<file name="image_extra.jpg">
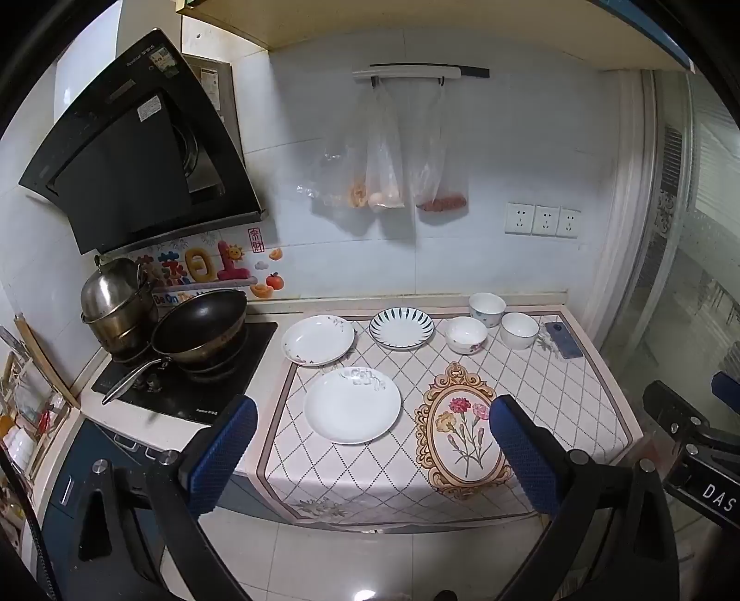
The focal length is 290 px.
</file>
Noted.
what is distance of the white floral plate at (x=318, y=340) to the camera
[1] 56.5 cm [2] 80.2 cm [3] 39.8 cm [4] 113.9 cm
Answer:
2
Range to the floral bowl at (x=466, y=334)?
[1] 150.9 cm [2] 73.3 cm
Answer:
2
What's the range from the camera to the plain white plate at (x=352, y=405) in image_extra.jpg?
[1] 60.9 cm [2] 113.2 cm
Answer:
1
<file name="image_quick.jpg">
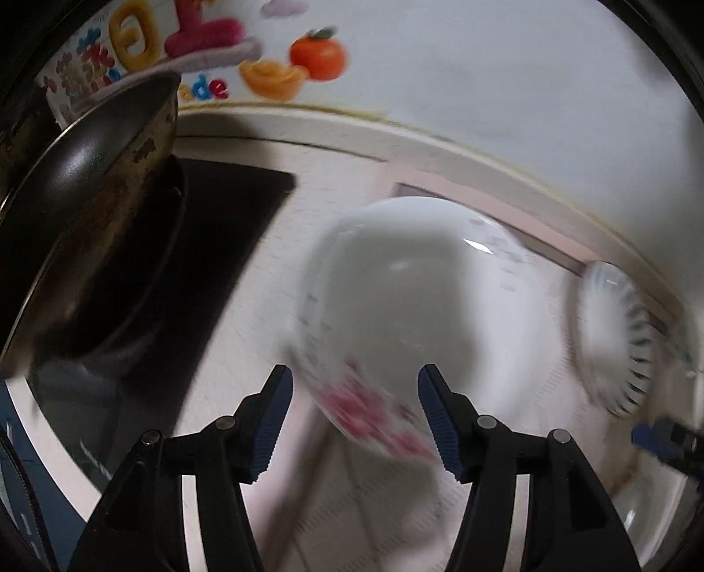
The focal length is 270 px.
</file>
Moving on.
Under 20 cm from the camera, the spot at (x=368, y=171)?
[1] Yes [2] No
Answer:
2
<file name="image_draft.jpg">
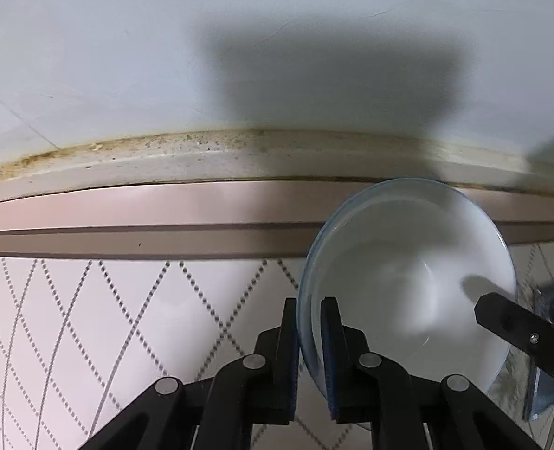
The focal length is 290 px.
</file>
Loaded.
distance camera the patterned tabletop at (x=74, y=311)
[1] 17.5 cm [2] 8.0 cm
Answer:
1
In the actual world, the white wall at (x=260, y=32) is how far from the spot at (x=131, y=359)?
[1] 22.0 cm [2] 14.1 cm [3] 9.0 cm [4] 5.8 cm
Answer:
1
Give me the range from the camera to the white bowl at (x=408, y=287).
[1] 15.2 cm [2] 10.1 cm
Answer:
1
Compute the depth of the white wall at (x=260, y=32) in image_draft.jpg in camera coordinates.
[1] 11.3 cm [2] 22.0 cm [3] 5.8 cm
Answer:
1
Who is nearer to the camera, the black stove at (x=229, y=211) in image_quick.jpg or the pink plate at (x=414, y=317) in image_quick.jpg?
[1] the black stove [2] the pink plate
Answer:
2
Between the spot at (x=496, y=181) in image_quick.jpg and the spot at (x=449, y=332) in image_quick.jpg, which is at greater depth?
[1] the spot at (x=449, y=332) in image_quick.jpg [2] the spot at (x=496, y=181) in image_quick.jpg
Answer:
2
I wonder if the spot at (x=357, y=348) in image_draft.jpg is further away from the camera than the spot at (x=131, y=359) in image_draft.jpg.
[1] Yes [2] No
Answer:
2
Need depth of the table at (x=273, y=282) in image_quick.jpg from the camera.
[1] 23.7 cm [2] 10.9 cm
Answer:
1
